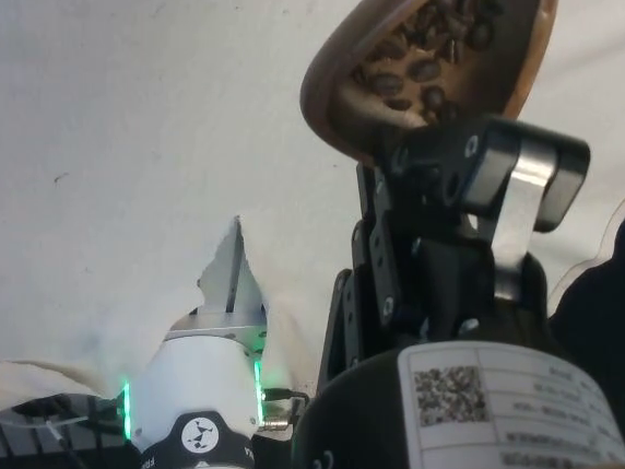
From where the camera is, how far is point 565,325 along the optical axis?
3.739 feet

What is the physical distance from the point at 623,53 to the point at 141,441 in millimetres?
583

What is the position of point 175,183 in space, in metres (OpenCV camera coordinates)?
(-0.117, -0.044, 0.566)

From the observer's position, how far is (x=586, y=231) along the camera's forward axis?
723 millimetres

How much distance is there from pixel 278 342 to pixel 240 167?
0.247m

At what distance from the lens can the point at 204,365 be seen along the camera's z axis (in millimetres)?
725

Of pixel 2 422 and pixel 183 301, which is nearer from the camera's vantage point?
pixel 183 301

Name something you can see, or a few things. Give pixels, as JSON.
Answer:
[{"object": "cup", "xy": [437, 55]}]

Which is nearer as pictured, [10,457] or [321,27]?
[321,27]

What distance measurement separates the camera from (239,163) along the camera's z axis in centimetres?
56.1

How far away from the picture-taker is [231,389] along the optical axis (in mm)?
725

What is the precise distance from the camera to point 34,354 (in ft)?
2.411

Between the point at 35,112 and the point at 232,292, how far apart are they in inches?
11.78

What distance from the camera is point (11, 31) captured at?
1.420 ft

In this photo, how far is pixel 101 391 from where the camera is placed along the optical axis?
29.55 inches

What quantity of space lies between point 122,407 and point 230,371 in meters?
0.126

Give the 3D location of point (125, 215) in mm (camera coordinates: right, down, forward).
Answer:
(-165, -16, 587)

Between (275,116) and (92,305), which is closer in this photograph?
(275,116)
